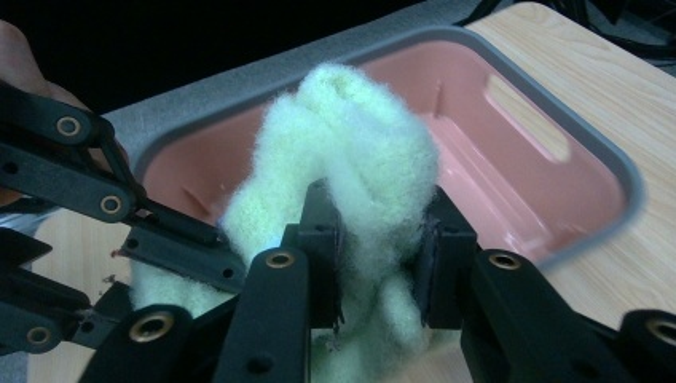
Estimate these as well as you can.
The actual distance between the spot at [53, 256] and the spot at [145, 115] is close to 104.6 cm.
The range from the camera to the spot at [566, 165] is 21.8 cm.
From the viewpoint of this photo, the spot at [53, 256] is 30.4 cm away.
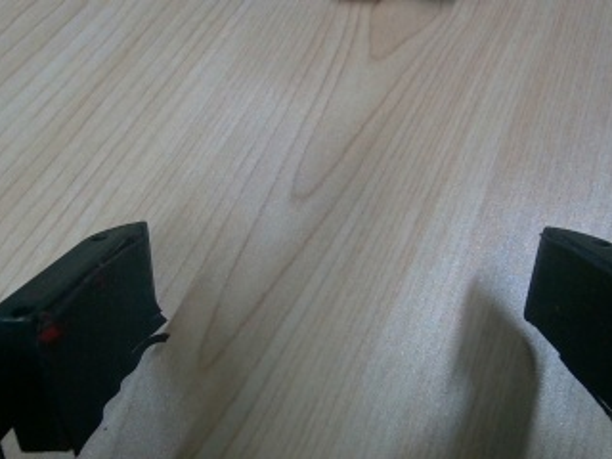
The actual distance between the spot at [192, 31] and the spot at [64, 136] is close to 5.7 cm.
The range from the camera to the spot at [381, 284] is 10.6 cm.
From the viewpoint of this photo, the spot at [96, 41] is 14.5 cm away.
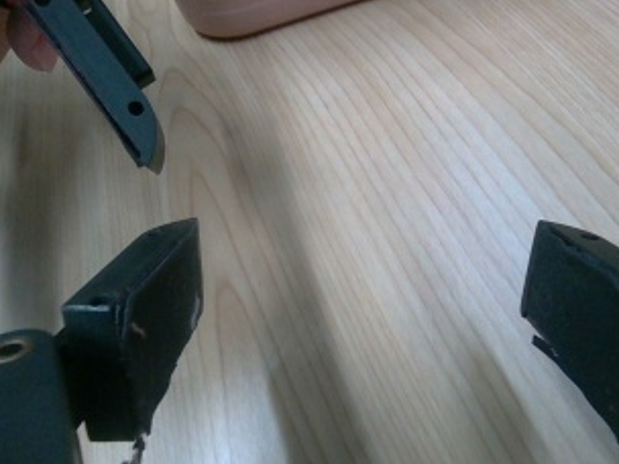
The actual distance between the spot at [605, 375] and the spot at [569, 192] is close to 8.5 cm.
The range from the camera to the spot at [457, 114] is 16.1 cm.
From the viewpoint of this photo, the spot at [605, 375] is 6.8 cm away.
